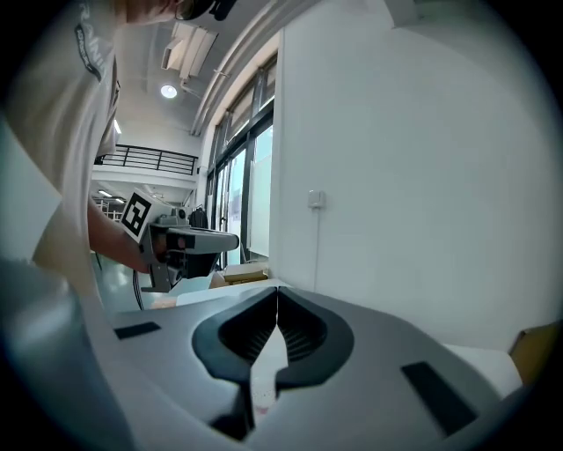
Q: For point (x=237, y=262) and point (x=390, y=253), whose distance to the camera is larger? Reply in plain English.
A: That would be point (x=237, y=262).
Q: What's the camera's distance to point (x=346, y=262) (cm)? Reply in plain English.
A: About 55.3 centimetres from the camera.
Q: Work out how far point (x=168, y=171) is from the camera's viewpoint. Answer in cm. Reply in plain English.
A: Somewhere near 372.0 centimetres.
